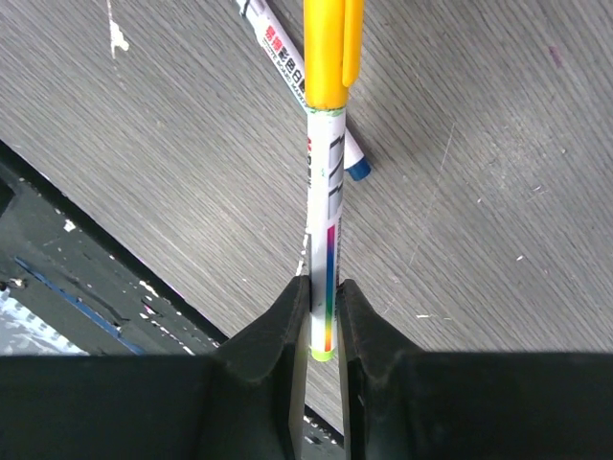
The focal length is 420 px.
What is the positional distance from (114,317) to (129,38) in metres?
0.183

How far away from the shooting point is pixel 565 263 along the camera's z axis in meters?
0.174

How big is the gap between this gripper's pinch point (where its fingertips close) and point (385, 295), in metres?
0.073

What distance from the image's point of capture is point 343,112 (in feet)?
0.344

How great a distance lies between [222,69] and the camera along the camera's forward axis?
0.172 metres

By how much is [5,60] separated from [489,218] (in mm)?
232

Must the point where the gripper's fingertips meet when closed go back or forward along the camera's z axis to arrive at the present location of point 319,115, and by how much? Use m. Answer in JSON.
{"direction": "back", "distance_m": 0.045}

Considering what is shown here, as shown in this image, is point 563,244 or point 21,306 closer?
point 563,244

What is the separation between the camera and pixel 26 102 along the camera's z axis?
210 millimetres

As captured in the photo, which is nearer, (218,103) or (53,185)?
(218,103)

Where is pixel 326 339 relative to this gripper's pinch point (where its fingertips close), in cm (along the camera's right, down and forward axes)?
(0.2, 2.0, 0.2)

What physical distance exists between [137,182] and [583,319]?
22.9cm

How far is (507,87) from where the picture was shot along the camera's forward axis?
145mm

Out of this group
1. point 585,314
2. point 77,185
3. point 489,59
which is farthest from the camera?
point 77,185

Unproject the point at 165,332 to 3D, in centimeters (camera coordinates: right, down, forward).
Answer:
(-9.3, 6.8, 27.9)

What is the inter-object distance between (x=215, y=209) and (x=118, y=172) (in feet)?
0.177

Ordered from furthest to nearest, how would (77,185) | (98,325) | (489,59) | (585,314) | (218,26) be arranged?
(98,325) → (77,185) → (585,314) → (218,26) → (489,59)

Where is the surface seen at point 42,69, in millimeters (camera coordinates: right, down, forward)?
(-121, -74, 197)

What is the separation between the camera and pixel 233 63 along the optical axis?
0.170 metres

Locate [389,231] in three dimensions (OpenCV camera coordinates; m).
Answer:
(0.039, 0.001, 0.191)

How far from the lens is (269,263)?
0.222 m

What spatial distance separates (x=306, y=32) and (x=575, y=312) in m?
0.177

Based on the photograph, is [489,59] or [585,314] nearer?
[489,59]

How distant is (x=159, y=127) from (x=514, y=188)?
0.159m

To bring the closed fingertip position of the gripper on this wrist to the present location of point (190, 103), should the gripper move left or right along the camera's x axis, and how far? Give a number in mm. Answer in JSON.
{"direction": "left", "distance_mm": 56}

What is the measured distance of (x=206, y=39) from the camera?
0.168m

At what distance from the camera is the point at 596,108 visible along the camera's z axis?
0.140 meters
